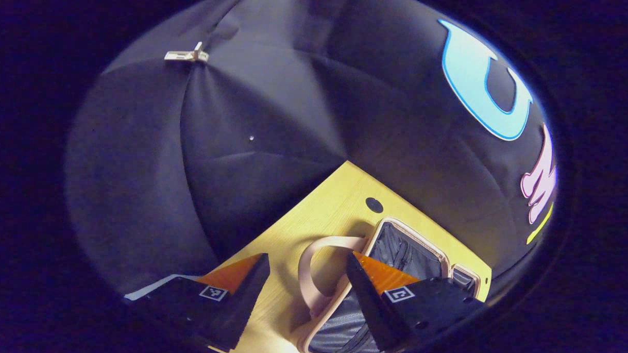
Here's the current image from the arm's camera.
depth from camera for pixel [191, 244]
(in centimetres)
Around 34.5 cm.
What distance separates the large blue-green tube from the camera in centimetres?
Not in this picture.
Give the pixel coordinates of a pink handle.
[315, 272]
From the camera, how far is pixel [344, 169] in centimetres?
Around 50.3 cm.
